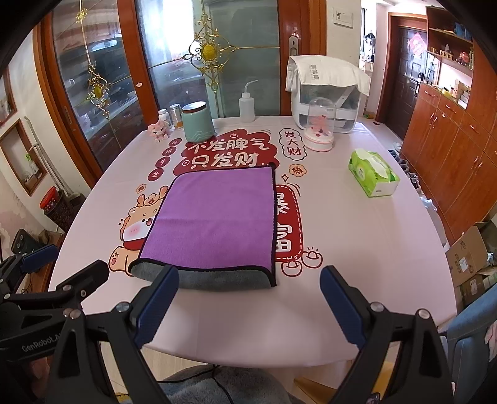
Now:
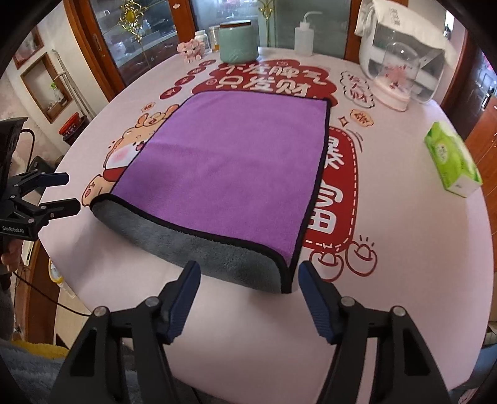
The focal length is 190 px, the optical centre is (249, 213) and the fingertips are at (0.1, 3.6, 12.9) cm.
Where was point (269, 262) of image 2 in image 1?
[260, 272]
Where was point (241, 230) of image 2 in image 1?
[239, 261]
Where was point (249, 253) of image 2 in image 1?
[248, 271]
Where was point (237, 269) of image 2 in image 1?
[244, 281]
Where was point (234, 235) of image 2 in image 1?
[236, 264]
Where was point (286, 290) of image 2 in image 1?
[273, 284]
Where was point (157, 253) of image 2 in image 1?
[193, 287]
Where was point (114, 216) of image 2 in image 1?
[152, 272]
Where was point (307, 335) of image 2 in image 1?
[293, 307]
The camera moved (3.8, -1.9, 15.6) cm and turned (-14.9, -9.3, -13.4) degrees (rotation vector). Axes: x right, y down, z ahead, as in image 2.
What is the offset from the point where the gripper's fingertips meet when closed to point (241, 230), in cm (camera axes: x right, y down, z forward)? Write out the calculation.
In image 1: (239, 261)
Lens distortion: small
Without the rotation = (239, 261) rotated by (14.9, 9.3, 13.4) degrees = (265, 211)
Parallax in x = 265 − 241 = 24 px
Pixels from centre = 265 − 249 = 16 px
Depth = (focal length × move right − pixels from centre × move ahead) ÷ parallax = (190 × 3.8 − 16 × 15.6) ÷ 24 = (722 − 249.6) ÷ 24 = 472.4 ÷ 24 = 19.7 cm
Right of the camera = (x − centre x) × depth ÷ focal length = (241 − 249) × 19.7 ÷ 190 = -0.8 cm
Down from the camera = (y − centre y) × depth ÷ focal length = (230 − 213) × 19.7 ÷ 190 = 1.8 cm
Offset = (right, down, depth) − fingertips = (-0.8, 1.8, 19.7) − (0.1, 3.6, 12.9) = (-0.9, -1.8, 6.8) cm
Between the fingers? no
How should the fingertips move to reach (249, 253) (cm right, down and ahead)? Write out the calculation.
In image 1: (248, 271)
Lens distortion: too large to triangulate
Depth by eye ≈ 17.8 cm
Right of the camera = (x − centre x) × depth ÷ focal length = (249 − 249) × 17.8 ÷ 190 = 0.0 cm
Down from the camera = (y − centre y) × depth ÷ focal length = (253 − 213) × 17.8 ÷ 190 = 3.7 cm
Offset = (right, down, depth) − fingertips = (0.0, 3.7, 17.8) − (0.1, 3.6, 12.9) = (-0.1, 0.1, 4.9) cm
Between the fingers? no
